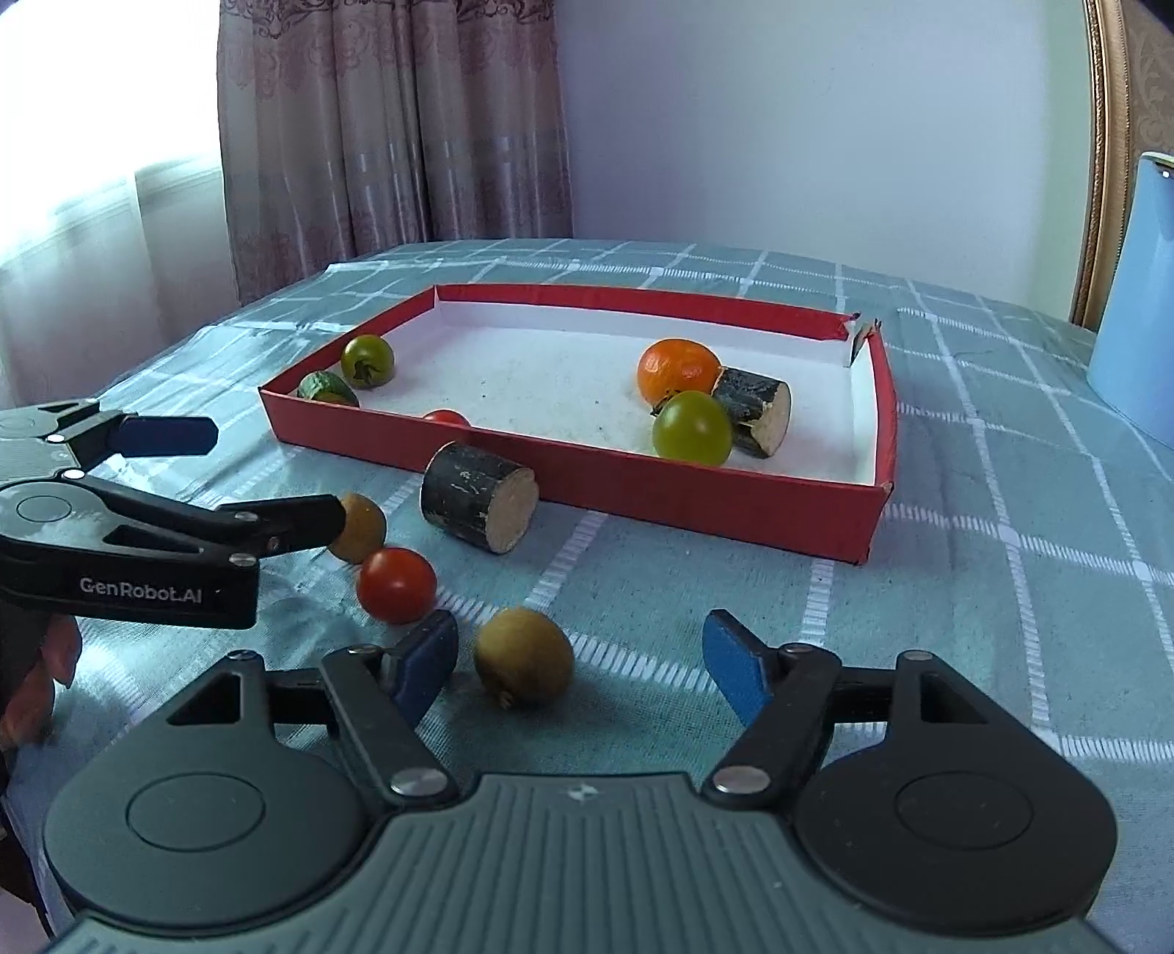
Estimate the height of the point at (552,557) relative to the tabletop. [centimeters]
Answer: 0.0 centimeters
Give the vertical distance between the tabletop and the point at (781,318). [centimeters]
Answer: 2.7 centimeters
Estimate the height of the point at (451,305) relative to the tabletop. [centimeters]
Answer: 1.8 centimeters
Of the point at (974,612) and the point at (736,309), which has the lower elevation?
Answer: the point at (974,612)
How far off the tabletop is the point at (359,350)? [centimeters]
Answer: 2.7 centimeters
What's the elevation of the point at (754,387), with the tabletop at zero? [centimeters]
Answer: 3.2 centimeters
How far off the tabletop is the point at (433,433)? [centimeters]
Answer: 2.8 centimeters
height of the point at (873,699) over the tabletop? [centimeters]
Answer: 5.9 centimeters
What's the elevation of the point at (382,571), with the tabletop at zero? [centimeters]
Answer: 1.9 centimeters
